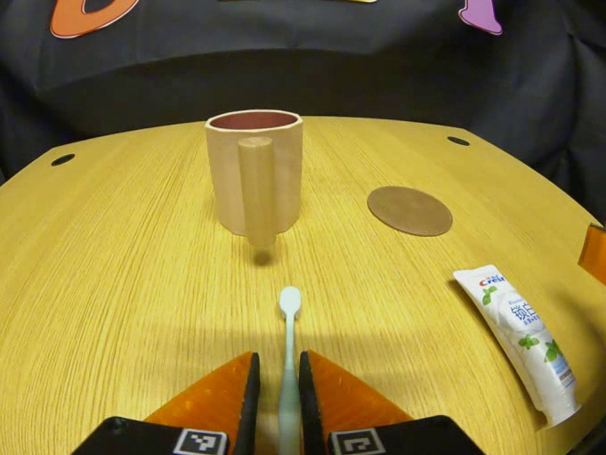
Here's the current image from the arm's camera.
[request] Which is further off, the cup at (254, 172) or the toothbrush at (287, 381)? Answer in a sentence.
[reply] As for the cup at (254, 172) and the toothbrush at (287, 381), the farther away is the cup.
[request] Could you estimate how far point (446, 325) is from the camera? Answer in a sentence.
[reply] Seen from the camera, point (446, 325) lies at a depth of 16.1 cm.
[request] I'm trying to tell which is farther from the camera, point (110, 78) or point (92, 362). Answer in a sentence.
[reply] Of point (110, 78) and point (92, 362), the more remote from the camera is point (110, 78).
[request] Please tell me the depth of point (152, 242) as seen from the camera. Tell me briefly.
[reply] The scene depth at point (152, 242) is 20.9 cm.
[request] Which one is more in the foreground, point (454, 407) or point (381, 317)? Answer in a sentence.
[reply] In the comparison between point (454, 407) and point (381, 317), the closer to the camera is point (454, 407).
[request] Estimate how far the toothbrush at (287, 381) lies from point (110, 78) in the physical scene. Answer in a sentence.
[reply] The direct distance between point (110, 78) and the toothbrush at (287, 381) works out to 66.3 cm.
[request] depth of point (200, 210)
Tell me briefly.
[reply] Point (200, 210) lies at roughly 25.3 cm from the camera.
